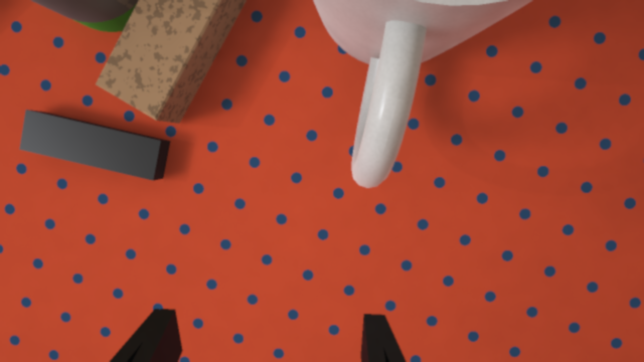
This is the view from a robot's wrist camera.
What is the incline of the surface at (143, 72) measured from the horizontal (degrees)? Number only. 0
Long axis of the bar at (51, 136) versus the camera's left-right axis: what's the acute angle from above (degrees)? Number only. 13
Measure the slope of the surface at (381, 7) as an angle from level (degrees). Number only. 88
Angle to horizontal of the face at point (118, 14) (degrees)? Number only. 89
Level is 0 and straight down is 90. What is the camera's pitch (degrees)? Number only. 84
